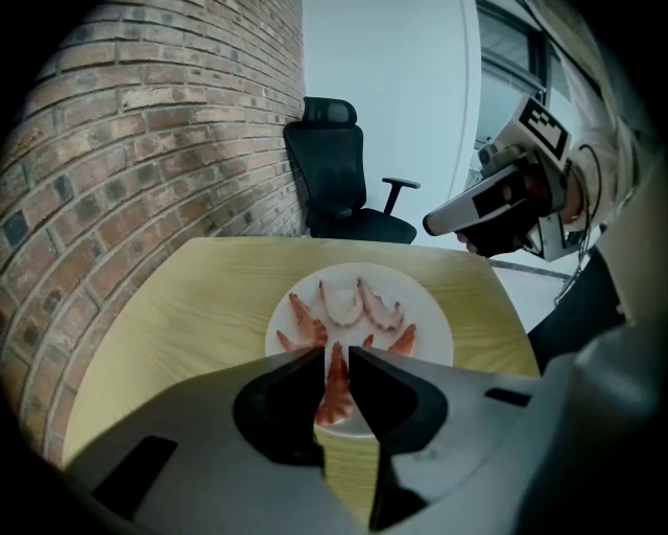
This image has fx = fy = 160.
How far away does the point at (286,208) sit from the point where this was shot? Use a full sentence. The z-distance from the camera to the point at (286,208) is 78cm.
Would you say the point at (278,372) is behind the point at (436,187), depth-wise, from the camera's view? No
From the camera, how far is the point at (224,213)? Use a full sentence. From the viewpoint of this photo, the point at (224,213) is 41cm away.
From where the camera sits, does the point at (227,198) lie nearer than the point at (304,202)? Yes
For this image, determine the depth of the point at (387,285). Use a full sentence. The estimated depth of the point at (387,285) from the camera is 16cm.
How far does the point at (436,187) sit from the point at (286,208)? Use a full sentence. The real-world distance between the point at (286,208) and the point at (436,187) is approximately 114cm.
